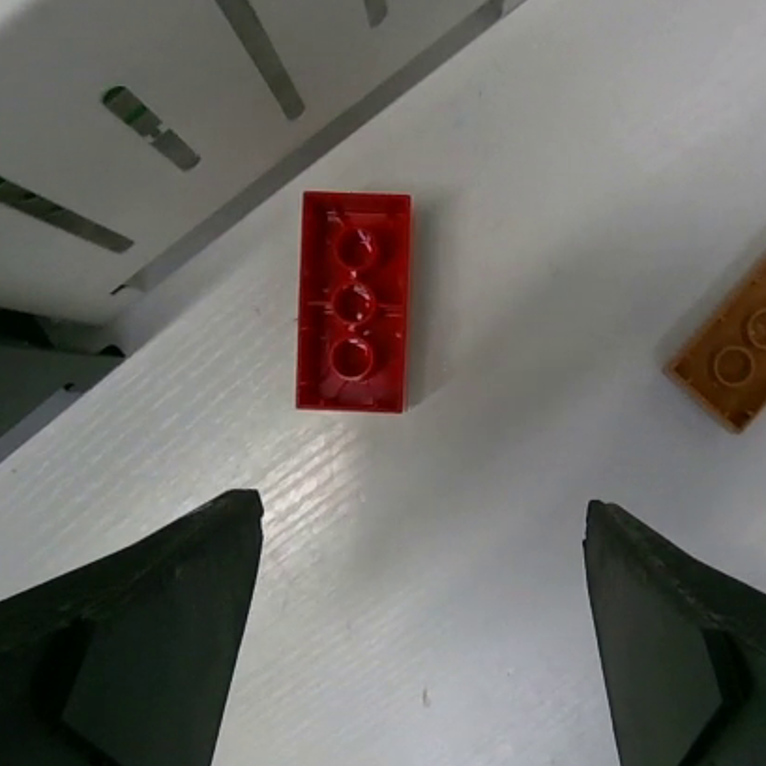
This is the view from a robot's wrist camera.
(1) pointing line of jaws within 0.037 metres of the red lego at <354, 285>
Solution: yes
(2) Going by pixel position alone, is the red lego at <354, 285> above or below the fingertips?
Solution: In the picture, the red lego at <354, 285> is above the fingertips.
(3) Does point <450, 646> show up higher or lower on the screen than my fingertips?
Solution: Point <450, 646> is lower in the picture.
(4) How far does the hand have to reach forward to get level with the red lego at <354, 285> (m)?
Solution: Roughly 0.088 metres ahead of the tips.
